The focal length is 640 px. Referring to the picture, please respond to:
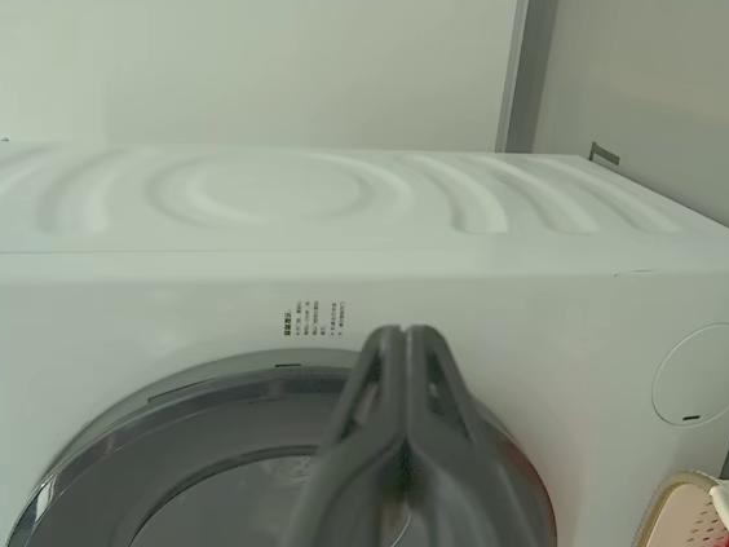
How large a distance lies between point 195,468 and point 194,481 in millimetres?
14

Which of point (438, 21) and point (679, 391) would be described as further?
point (438, 21)

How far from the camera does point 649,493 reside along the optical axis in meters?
0.52

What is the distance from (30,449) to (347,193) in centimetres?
34.7

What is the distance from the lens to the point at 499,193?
2.030 feet

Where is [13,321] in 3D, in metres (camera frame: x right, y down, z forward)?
(-0.247, 0.034, 0.451)

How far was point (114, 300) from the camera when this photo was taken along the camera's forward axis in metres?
0.44

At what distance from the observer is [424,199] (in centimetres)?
59.3

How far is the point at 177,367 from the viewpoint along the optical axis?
0.45 metres

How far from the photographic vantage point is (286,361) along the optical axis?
0.45 metres

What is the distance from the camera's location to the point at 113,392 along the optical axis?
18.22 inches

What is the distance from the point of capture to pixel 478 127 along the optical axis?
38.67 inches

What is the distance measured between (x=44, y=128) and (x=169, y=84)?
190 millimetres

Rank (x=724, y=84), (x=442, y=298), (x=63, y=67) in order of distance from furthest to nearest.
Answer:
1. (x=63, y=67)
2. (x=724, y=84)
3. (x=442, y=298)

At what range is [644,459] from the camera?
1.678 feet

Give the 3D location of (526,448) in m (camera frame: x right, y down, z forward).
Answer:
(0.129, 0.140, 0.495)

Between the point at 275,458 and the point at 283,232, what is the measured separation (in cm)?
18.0

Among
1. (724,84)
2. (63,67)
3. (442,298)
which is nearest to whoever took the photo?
(442,298)

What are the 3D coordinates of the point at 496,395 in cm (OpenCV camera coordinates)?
(10.1, 9.3, 47.9)

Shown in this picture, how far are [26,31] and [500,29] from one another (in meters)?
0.64

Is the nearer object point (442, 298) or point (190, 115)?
point (442, 298)

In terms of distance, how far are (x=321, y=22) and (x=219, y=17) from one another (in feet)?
0.45

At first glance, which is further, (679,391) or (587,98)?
(587,98)
